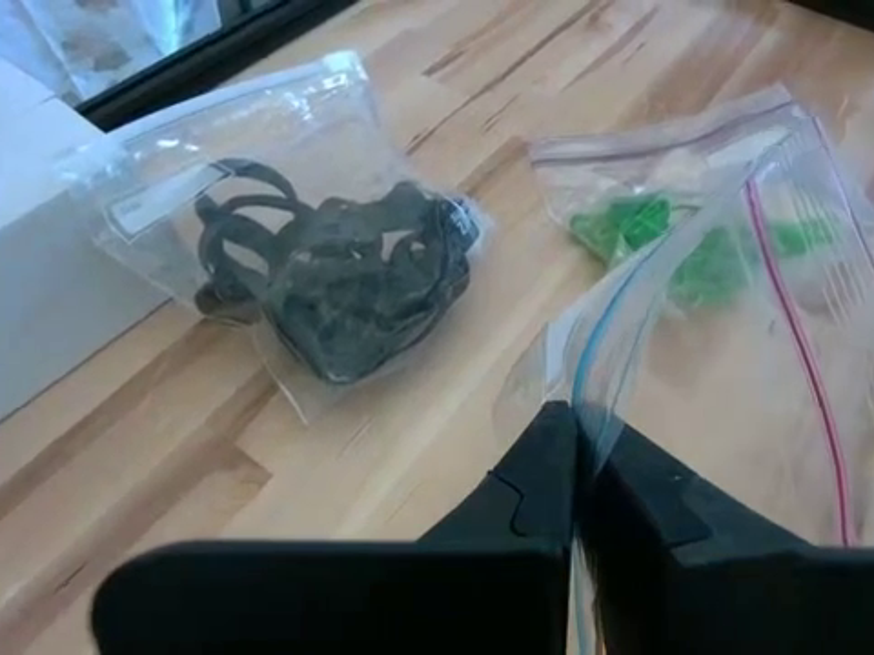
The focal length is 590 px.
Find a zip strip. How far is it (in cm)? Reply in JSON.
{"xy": [752, 197], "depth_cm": 35.0}
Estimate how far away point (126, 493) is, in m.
0.241
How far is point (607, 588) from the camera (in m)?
0.084
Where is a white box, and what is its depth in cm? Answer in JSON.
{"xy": [30, 299], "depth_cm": 23.5}
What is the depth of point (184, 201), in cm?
25.0
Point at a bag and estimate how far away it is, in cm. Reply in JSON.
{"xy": [268, 210], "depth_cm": 25.9}
